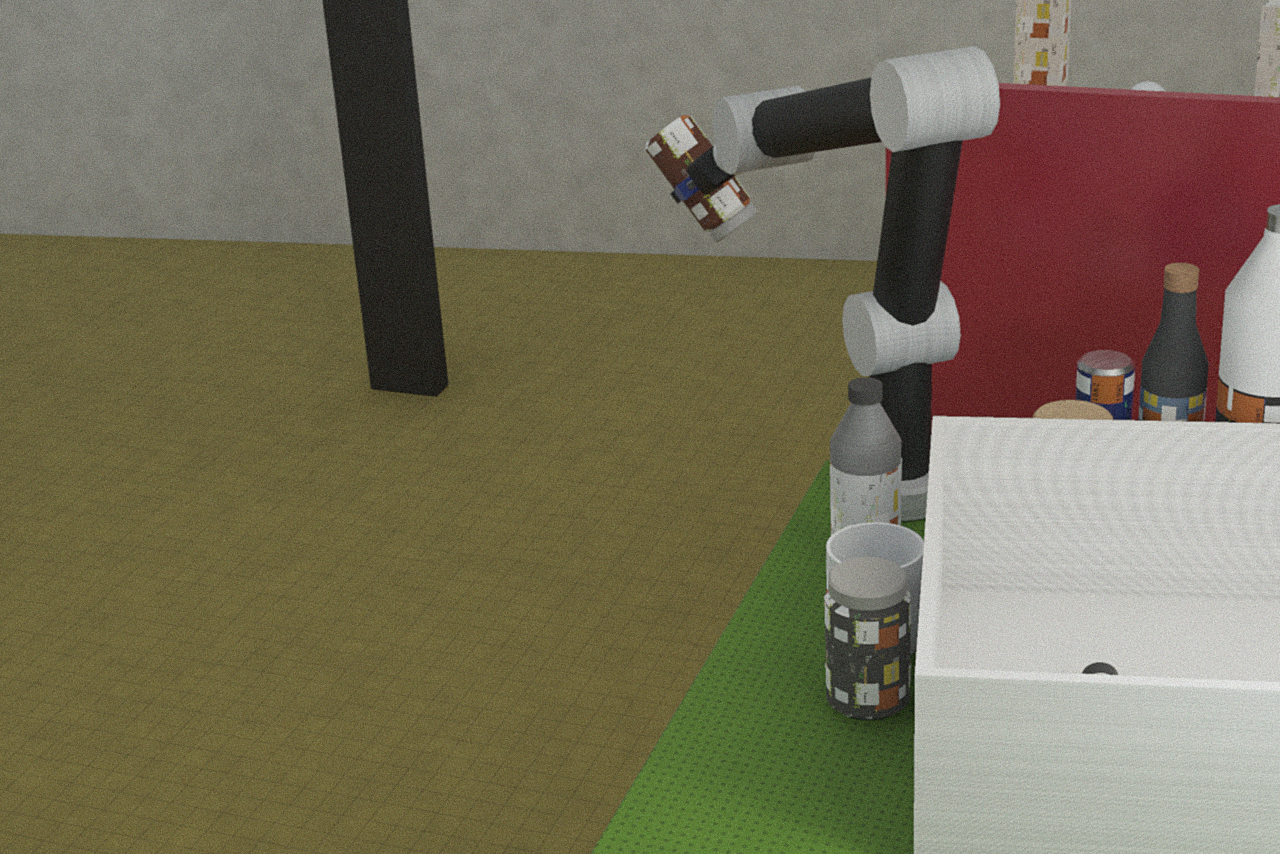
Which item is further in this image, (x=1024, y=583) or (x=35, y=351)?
(x=35, y=351)

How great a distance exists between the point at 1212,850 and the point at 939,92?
25.60 inches

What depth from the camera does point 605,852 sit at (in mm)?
1503

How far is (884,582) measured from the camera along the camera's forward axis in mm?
1597

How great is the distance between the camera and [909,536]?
1.730 metres

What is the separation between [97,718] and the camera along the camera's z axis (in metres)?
3.223

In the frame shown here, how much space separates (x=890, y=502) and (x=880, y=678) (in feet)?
0.756

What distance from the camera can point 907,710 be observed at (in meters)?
1.646

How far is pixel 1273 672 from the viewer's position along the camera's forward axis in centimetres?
166.1

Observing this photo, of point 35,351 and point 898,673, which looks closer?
point 898,673

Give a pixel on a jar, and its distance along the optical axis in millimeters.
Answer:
[867,638], 1594 millimeters

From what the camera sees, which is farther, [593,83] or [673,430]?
[593,83]

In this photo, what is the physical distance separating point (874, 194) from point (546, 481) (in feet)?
4.188

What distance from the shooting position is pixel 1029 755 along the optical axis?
55.21 inches

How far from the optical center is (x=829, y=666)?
1.632m

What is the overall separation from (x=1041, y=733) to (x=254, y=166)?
392.1cm

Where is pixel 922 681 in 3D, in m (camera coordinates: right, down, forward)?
(0.193, 0.174, 1.389)

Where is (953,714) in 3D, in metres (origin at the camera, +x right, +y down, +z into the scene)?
(0.216, 0.198, 1.397)
